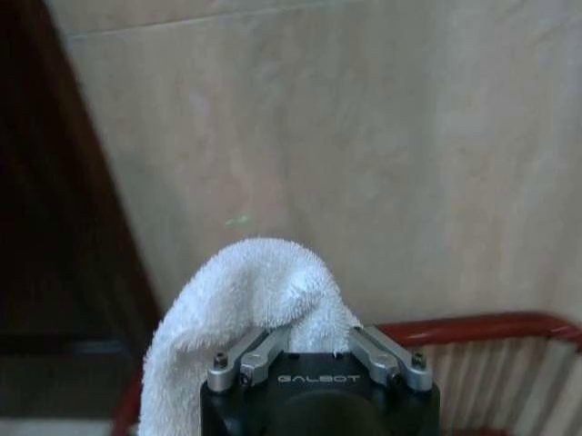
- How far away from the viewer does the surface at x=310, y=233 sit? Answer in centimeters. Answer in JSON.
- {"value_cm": 31.3}
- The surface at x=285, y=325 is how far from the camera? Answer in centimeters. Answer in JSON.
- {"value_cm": 16.7}
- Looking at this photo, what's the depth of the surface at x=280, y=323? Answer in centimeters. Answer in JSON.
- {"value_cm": 16.7}
